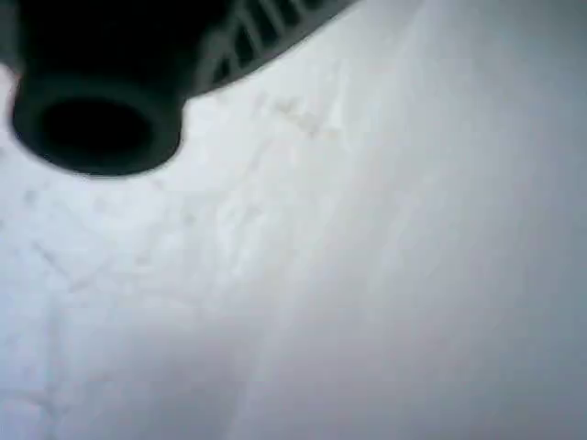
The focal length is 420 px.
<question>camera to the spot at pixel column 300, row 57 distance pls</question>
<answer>about 20.4 cm</answer>
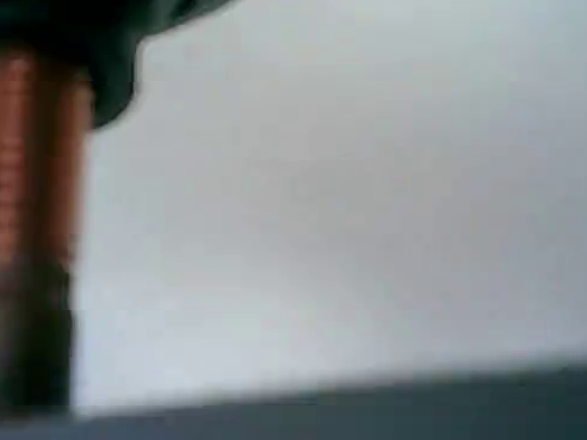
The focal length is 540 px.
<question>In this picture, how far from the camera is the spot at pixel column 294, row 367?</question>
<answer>about 24.0 cm</answer>
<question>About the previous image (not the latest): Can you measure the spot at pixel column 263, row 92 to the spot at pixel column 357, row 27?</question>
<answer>about 5.6 cm</answer>
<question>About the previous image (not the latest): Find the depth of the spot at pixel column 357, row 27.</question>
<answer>about 20.5 cm</answer>
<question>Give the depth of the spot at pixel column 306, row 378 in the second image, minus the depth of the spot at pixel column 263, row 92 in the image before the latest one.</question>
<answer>3.3 cm</answer>
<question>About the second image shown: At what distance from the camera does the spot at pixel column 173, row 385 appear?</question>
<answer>about 23.1 cm</answer>
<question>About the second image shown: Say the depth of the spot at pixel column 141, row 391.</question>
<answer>about 22.8 cm</answer>
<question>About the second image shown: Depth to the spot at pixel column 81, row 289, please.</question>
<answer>about 25.5 cm</answer>
